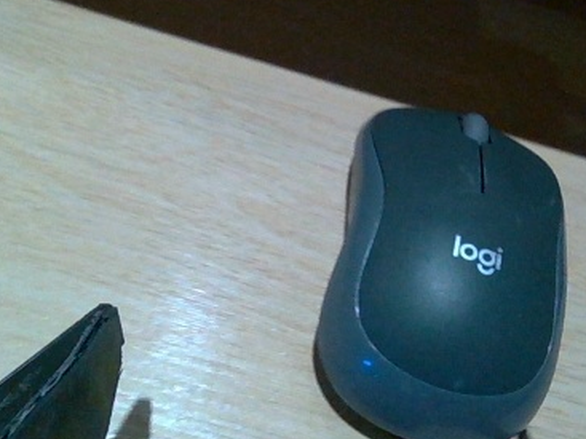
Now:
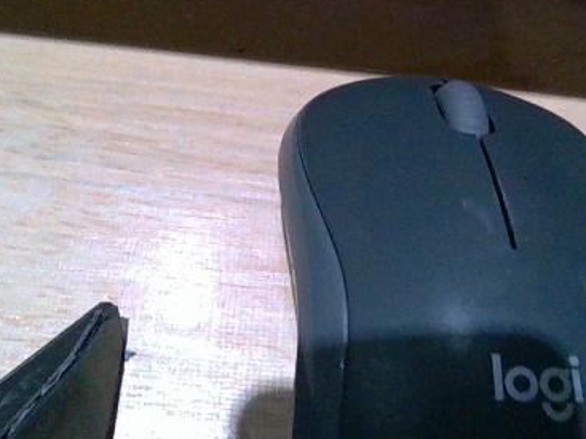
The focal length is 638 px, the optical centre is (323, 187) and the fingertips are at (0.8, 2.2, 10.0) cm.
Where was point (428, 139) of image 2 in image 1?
[449, 137]
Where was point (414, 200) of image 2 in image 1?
[432, 161]
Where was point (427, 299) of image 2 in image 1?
[428, 203]
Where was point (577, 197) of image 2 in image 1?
[529, 184]
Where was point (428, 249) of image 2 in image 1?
[435, 183]
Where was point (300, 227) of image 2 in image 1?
[362, 172]
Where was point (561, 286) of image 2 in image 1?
[503, 215]
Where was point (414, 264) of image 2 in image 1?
[425, 188]
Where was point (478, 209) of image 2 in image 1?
[467, 172]
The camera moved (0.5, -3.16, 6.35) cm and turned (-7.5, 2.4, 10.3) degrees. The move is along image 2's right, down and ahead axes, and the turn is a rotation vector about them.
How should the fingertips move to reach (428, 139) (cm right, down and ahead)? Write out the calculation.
Same point in image 1: (449, 137)
Lens distortion: small
With the camera's turn undone = (449, 137) rotated by (7.5, -2.4, -10.3) degrees = (405, 33)
Parallax in y = 33 − 139 = -106 px
Pixels from centre = 33 − 187 = -154 px
Depth = (focal length × move down − pixels from centre × move ahead) ÷ parallax = (638 × (-3.16) − (-154) × 6.35) ÷ (-106) = (-2016.08 − (-977.9)) ÷ (-106) = -1038.18 ÷ (-106) = 9.8 cm
Right of the camera = (x − centre x) × depth ÷ focal length = (428 − 323) × 9.8 ÷ 638 = 1.6 cm
Down from the camera = (y − centre y) × depth ÷ focal length = (139 − 187) × 9.8 ÷ 638 = -0.7 cm
Offset = (right, down, depth) − fingertips = (1.6, -0.7, 9.8) − (0.8, 2.2, 10.0) = (0.8, -2.9, -0.2) cm
Between the fingers? no
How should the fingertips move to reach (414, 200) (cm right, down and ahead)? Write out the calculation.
Same point in image 1: (432, 161)
Lens distortion: small
With the camera's turn undone = (432, 161) rotated by (7.5, -2.4, -10.3) degrees = (392, 60)
Parallax in y = 60 − 200 = -140 px
Pixels from centre = 60 − 187 = -127 px
Depth = (focal length × move down − pixels from centre × move ahead) ÷ parallax = (638 × (-3.16) − (-127) × 6.35) ÷ (-140) = (-2016.08 − (-806.45)) ÷ (-140) = -1209.63 ÷ (-140) = 8.6 cm
Right of the camera = (x − centre x) × depth ÷ focal length = (414 − 323) × 8.6 ÷ 638 = 1.2 cm
Down from the camera = (y − centre y) × depth ÷ focal length = (200 − 187) × 8.6 ÷ 638 = 0.2 cm
Offset = (right, down, depth) − fingertips = (1.2, 0.2, 8.6) − (0.8, 2.2, 10.0) = (0.4, -2.0, -1.4) cm
Between the fingers? no
